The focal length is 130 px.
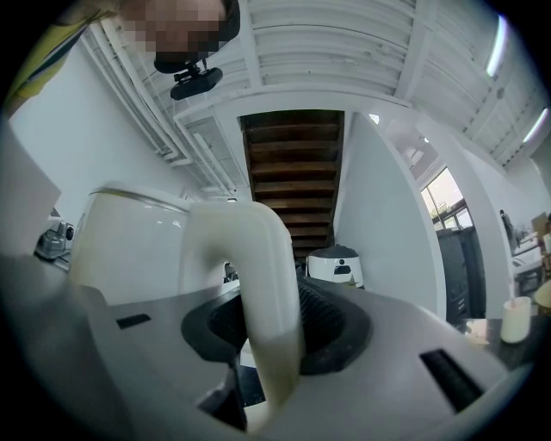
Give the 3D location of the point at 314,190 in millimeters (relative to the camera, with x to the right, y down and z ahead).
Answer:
(558, -409, 1870)

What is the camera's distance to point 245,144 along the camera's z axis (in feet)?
5.113

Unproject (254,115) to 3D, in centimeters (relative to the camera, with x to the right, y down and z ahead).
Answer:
(-30.0, -135.4, 144.8)

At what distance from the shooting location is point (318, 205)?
1997 millimetres

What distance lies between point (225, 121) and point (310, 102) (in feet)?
3.338

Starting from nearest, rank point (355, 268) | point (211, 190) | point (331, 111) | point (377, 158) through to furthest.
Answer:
point (377, 158) → point (355, 268) → point (331, 111) → point (211, 190)

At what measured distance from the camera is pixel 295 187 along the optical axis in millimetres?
1879

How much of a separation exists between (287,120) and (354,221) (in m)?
1.568

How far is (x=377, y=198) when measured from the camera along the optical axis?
41.10 inches

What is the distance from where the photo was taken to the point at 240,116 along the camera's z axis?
1.338 meters

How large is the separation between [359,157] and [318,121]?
0.668 m

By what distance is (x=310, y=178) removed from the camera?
1.863m

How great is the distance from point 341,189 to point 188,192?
2.777 metres

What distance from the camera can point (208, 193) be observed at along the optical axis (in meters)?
2.786

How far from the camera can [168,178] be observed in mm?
1768

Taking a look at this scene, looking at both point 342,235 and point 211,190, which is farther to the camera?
point 211,190

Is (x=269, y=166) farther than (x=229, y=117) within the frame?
Yes

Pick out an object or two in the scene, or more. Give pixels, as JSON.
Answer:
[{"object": "curved white handle", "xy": [257, 285]}]
